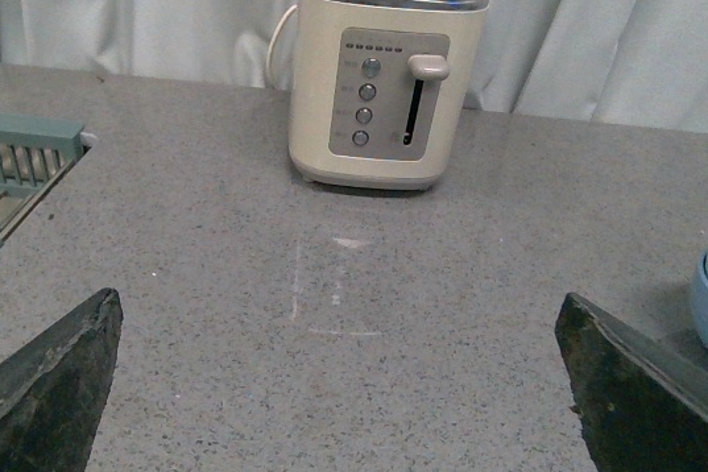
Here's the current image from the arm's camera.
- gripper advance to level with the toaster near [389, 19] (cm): 34
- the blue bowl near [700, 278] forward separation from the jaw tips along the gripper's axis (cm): 19
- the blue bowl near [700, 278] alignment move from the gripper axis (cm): 26 to the right, 14 down
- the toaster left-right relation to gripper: right
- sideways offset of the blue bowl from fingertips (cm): 26 to the right
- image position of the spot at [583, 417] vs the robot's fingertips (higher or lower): lower
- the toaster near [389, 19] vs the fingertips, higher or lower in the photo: higher
